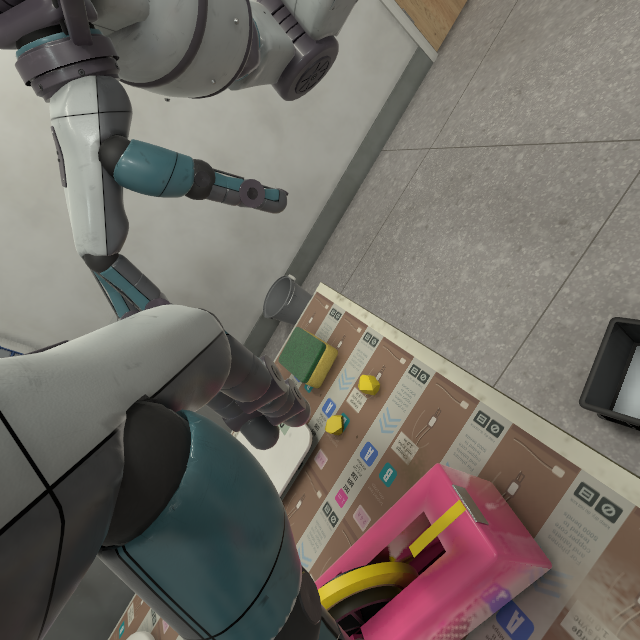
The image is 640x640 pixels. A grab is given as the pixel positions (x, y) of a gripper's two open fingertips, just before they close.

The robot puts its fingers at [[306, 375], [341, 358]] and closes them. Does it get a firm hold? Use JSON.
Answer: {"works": false, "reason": "finger_hits_object"}

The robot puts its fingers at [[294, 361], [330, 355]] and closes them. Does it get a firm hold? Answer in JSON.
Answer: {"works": false, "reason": "too_narrow"}

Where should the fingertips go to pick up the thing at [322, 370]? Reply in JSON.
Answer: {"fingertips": [[298, 382], [324, 333]]}

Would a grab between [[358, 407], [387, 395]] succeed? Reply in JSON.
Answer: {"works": false, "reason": "misses"}

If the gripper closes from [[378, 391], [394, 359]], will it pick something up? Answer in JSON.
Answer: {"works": false, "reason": "finger_hits_object"}

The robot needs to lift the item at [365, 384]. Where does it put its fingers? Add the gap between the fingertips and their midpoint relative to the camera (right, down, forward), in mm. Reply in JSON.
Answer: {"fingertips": [[365, 402], [379, 369]], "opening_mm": 44, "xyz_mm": [65, 82, 529]}

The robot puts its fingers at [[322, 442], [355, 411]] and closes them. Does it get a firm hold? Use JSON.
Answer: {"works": true}

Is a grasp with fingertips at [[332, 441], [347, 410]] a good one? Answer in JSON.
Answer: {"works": true}

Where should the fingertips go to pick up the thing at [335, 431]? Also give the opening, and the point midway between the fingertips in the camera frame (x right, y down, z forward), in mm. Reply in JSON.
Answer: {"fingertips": [[323, 422], [354, 431]], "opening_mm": 65, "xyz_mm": [24, 138, 548]}

